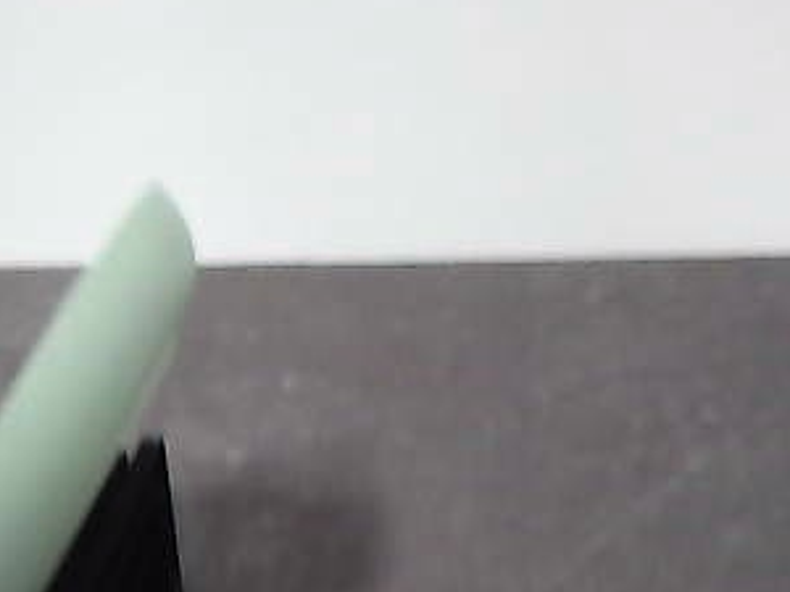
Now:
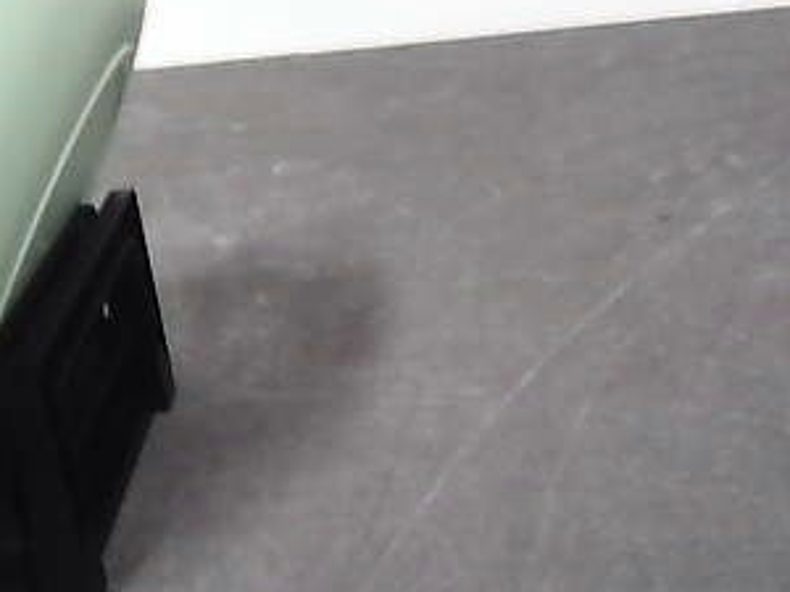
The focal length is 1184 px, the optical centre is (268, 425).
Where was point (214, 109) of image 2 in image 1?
[230, 314]
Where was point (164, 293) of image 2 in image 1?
[180, 514]
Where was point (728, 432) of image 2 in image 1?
out of view
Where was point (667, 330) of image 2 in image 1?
[641, 587]
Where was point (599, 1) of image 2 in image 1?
[590, 237]
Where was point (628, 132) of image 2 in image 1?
[612, 374]
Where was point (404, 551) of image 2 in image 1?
out of view
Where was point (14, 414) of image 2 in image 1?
out of view
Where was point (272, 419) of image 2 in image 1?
out of view
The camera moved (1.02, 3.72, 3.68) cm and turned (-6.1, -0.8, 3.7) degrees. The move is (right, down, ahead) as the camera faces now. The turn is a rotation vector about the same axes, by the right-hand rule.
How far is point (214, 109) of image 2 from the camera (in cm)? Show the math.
Match in image 1: (230, 314)
Lens distortion: small
Corrected for the turn = (230, 314) rotated by (6.1, 0.8, -3.7) degrees = (235, 187)
Disparity in y = 187 - 109 = 78 px
Pixels from centre = 187 - 425 = -238 px
Depth = (focal length * move down - pixels from centre * move ahead) / disparity = (1184 * 3.72 - (-238) * 3.68) / 78 = (4404.48 - (-875.84)) / 78 = 5280.32 / 78 = 67.7 cm
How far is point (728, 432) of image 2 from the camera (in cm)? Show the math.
Match in image 1: out of view, so can't triangulate
Depth by eye: about 36.0 cm
